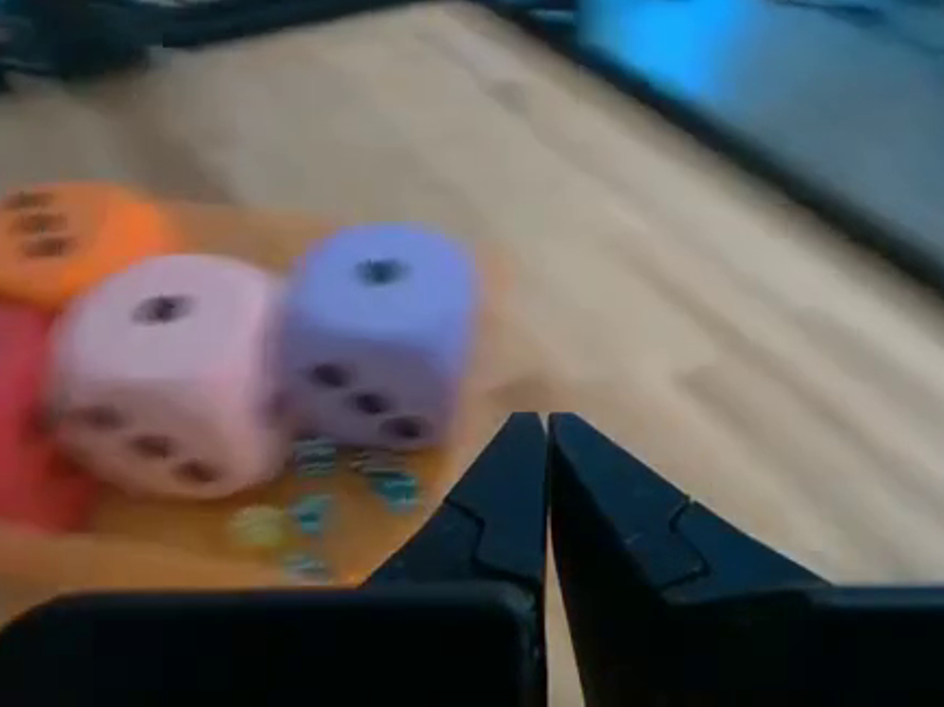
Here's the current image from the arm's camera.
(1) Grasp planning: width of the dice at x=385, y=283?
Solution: 8.0 cm
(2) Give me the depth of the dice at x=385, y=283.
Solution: 31.6 cm
